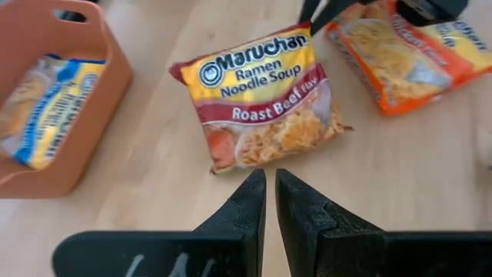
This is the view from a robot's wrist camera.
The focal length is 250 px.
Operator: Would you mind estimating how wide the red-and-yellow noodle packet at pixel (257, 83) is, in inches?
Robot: 4.4
